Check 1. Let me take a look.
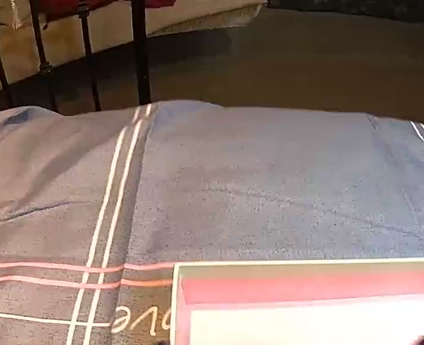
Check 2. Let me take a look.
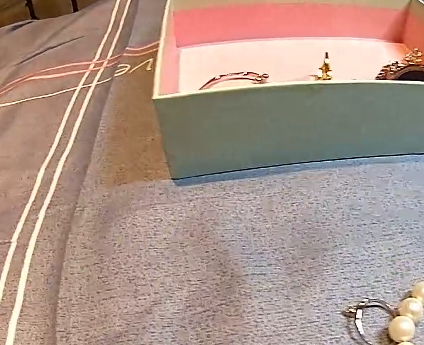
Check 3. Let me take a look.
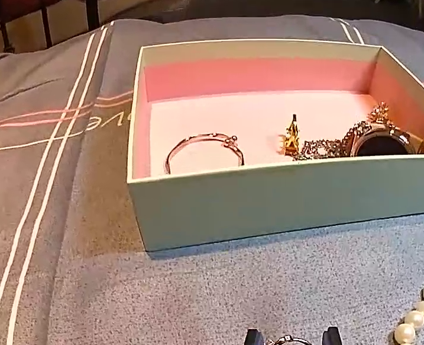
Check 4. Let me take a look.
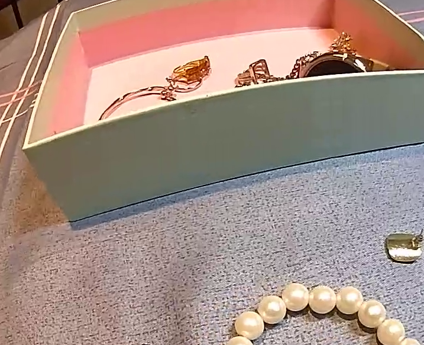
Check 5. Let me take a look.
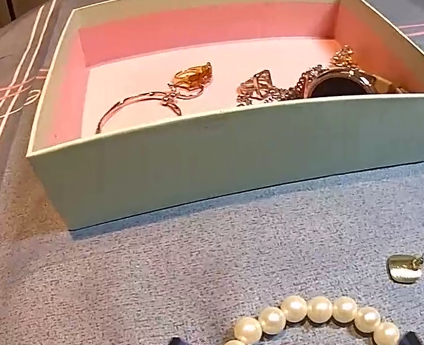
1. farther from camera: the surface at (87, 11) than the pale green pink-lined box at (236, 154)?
yes
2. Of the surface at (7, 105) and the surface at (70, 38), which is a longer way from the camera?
the surface at (7, 105)
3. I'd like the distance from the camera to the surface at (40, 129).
143 mm
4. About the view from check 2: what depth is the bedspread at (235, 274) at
141 mm
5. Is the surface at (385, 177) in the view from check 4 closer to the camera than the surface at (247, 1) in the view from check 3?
yes
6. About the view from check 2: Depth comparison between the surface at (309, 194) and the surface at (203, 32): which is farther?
the surface at (203, 32)
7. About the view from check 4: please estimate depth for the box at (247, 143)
158 mm
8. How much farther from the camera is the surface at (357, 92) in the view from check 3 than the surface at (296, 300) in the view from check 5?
187 mm
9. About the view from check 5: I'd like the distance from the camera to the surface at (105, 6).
230 mm
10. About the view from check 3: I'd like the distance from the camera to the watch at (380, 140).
204 mm
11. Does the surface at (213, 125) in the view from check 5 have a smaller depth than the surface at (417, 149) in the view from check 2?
yes
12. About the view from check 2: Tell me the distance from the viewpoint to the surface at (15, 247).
176 mm
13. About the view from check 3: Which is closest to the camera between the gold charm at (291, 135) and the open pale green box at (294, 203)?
the open pale green box
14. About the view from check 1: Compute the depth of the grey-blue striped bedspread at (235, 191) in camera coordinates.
308 mm
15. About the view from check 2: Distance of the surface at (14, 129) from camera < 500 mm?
yes
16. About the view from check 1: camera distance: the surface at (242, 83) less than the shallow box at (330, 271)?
no
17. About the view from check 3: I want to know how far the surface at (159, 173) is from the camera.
232 mm
